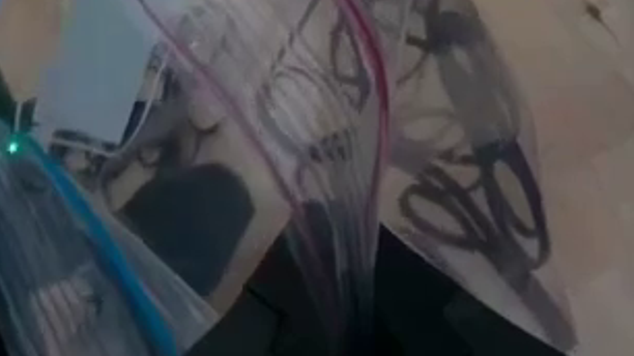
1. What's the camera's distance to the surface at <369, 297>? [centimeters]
roughly 8.1 centimeters
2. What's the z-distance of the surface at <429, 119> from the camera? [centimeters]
roughly 25.4 centimeters
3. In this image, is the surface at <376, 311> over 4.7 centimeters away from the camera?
yes
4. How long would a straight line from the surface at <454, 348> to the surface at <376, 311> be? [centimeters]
roughly 1.4 centimeters
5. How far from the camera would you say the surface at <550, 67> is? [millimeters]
roughly 265 millimeters
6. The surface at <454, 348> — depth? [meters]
roughly 0.064 meters
